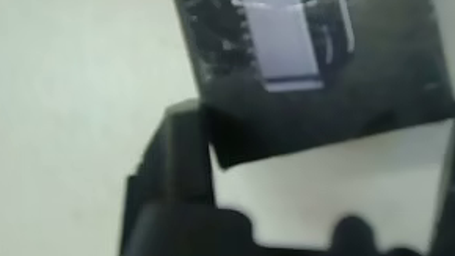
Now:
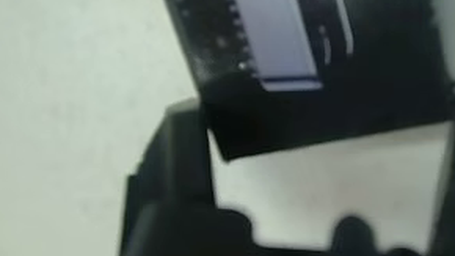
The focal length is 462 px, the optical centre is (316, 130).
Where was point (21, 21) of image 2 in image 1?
[30, 34]
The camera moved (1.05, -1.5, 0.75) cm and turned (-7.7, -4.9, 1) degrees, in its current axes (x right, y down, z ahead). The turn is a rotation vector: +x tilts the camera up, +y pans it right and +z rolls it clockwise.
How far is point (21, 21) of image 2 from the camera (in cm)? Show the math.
In image 1: (30, 34)
Lens distortion: small
Without the rotation = (30, 34) rotated by (7.7, 4.9, -1) degrees = (71, -22)
Disparity in x = 71 - 21 = 50 px
Pixels from centre = 71 - 316 = -245 px
Depth = (focal length * move right - pixels from centre * move ahead) / disparity = (462 * 1.05 - (-245) * 0.75) / 50 = (485.1 - (-183.75)) / 50 = 668.85 / 50 = 13.4 cm
